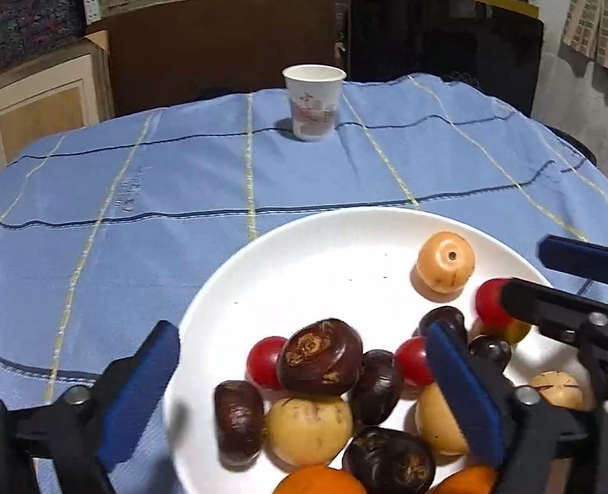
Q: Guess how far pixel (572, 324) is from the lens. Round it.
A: 4 inches
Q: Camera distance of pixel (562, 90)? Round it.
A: 46 inches
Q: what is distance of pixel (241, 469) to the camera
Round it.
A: 6 inches
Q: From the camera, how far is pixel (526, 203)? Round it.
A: 13 inches
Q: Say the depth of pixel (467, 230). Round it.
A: 9 inches
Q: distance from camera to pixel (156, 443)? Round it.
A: 6 inches
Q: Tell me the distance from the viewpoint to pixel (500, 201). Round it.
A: 13 inches
